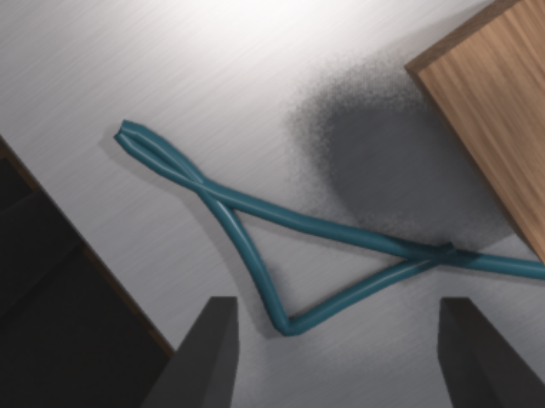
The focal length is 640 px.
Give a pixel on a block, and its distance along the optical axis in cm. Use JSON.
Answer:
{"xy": [537, 122], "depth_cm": 18.5}

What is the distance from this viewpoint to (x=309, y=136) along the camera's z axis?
22.2cm

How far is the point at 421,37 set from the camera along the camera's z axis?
0.691ft

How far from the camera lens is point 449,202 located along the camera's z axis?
0.739ft

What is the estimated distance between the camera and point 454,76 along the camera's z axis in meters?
0.183

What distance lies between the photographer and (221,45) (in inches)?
8.49

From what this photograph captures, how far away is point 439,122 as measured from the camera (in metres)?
0.218

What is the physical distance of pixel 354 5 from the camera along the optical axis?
0.209 metres

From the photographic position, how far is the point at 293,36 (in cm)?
21.3
